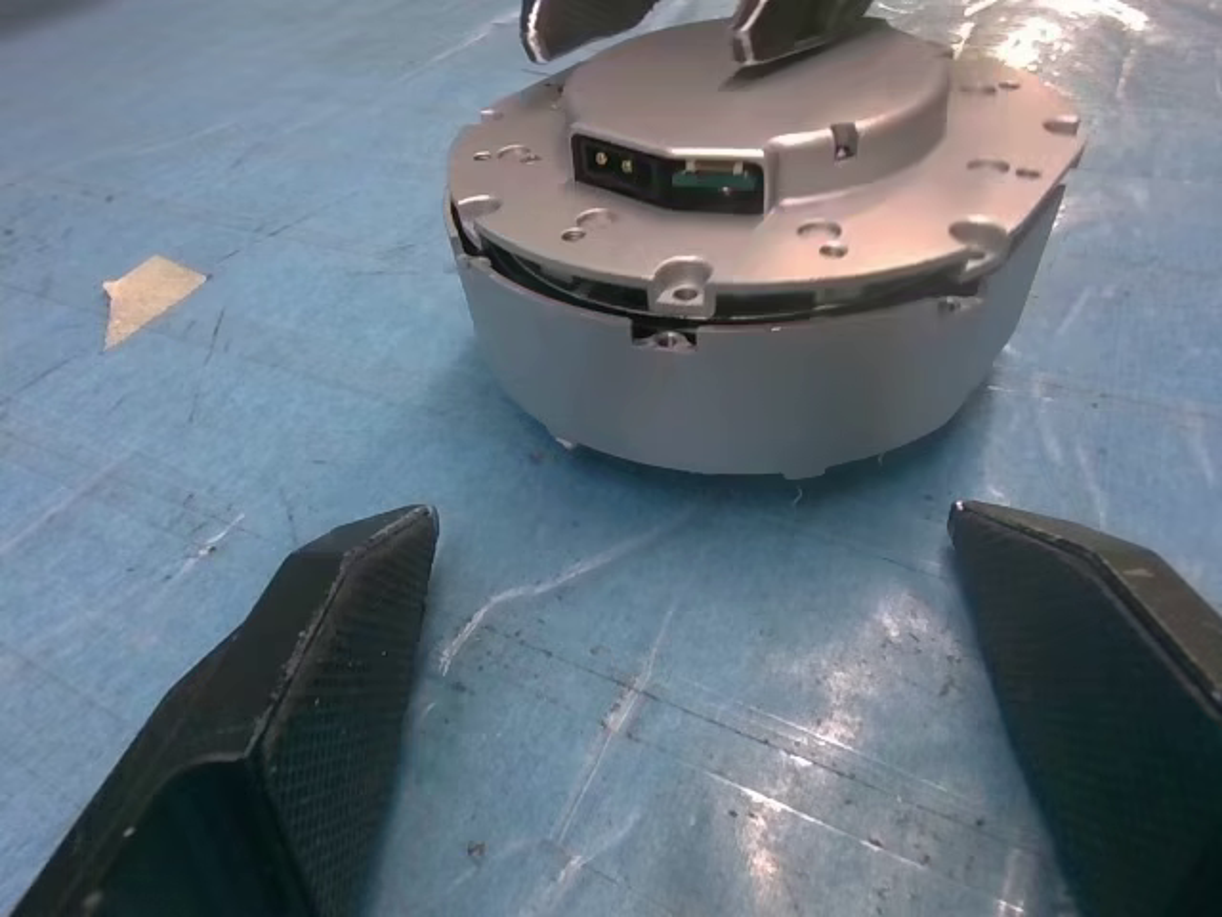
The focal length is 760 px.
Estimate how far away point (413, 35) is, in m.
0.30
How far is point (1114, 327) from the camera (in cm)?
13.4
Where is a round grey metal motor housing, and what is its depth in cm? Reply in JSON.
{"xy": [762, 362], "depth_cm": 8.9}
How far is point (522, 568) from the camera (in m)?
0.11
